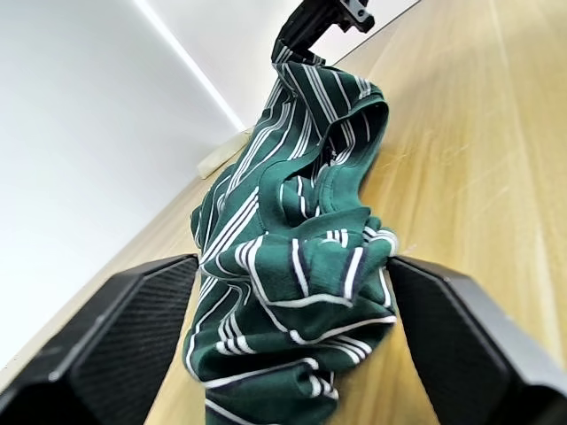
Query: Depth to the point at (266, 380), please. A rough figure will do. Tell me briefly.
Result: 4 in or so.
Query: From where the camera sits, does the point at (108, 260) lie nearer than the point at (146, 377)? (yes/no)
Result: No.
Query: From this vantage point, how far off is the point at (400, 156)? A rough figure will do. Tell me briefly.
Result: Looks like 9 in.
